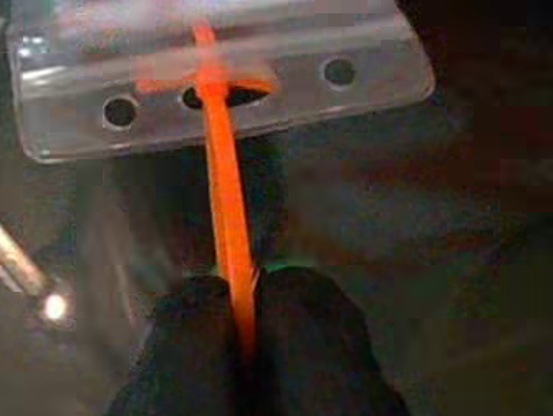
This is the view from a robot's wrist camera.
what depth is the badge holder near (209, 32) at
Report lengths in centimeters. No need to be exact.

14

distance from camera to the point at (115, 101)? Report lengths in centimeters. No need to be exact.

13

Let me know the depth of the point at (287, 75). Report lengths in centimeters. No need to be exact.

13

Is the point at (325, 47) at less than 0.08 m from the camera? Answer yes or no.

no

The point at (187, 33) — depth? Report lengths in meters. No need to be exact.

0.14

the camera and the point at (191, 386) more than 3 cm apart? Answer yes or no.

yes

